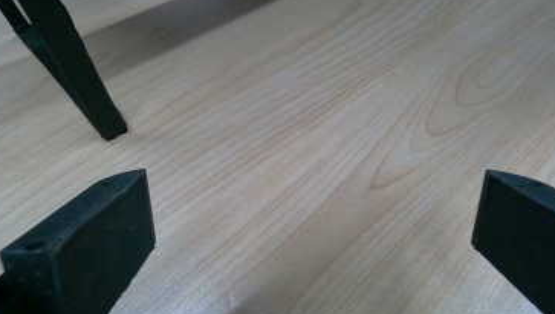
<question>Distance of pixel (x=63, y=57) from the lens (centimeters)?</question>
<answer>Around 9.7 cm</answer>
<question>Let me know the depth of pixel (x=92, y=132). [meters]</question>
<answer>Around 0.125 m</answer>
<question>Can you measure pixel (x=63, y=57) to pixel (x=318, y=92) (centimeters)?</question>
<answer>Around 8.6 cm</answer>
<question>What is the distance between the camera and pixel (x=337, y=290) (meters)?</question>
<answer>Around 0.078 m</answer>
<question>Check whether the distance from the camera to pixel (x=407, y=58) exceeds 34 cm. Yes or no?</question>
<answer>No</answer>
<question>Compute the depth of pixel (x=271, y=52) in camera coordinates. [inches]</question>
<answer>Around 6.1 in</answer>
